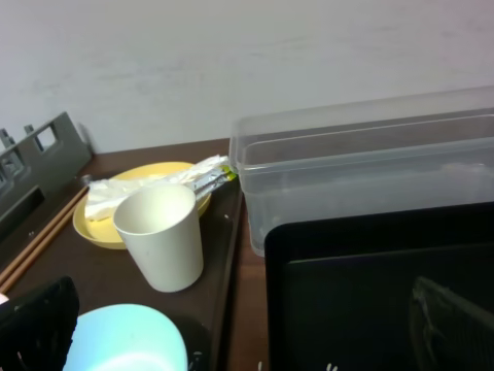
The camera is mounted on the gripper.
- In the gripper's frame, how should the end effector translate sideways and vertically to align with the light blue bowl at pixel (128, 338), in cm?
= 8.4 left / 14.1 down
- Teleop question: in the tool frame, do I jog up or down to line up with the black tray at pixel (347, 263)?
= down
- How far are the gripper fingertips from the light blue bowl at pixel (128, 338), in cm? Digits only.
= 19.7
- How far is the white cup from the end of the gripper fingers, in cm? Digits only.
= 24.9
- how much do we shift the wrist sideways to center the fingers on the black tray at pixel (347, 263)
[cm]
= 10.3 right
